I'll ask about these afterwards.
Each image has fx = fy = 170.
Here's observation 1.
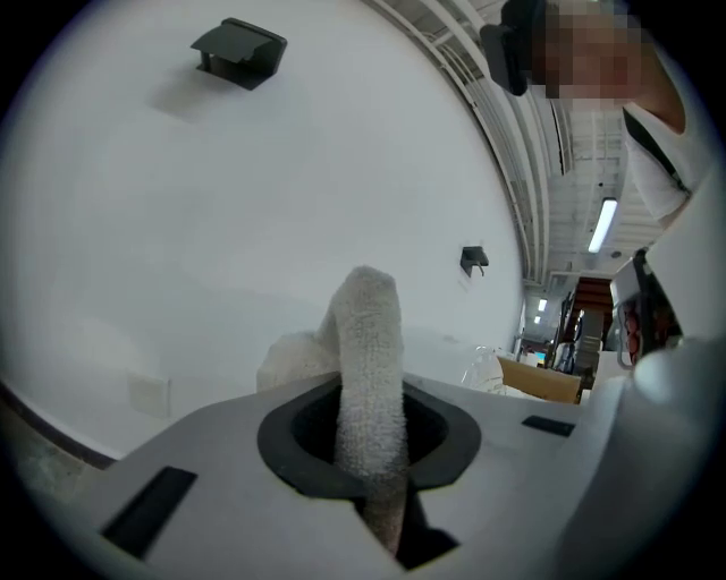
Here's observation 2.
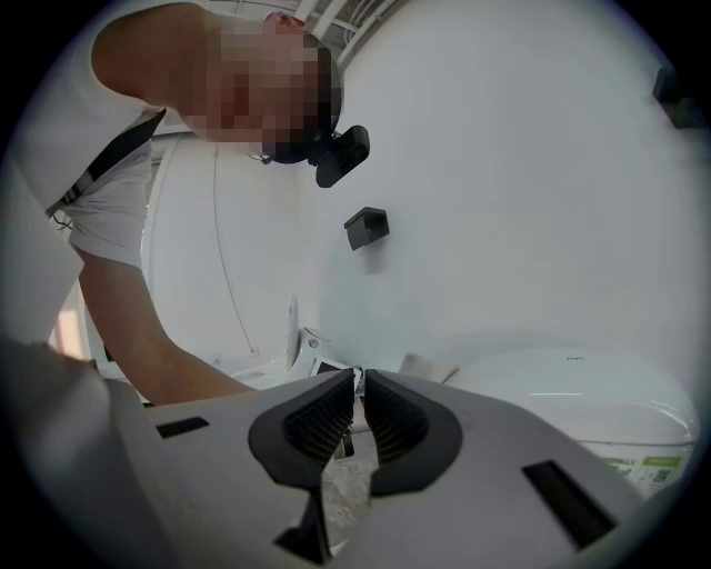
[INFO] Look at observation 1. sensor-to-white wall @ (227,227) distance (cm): 27.4
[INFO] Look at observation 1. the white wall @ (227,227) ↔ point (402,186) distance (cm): 53.9
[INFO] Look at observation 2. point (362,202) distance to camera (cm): 82.9
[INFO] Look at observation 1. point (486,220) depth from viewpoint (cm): 111.8
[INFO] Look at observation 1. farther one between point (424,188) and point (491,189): point (491,189)
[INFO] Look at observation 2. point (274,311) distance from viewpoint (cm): 163.8
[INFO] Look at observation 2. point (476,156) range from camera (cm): 36.0
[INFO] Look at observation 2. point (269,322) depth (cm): 160.0
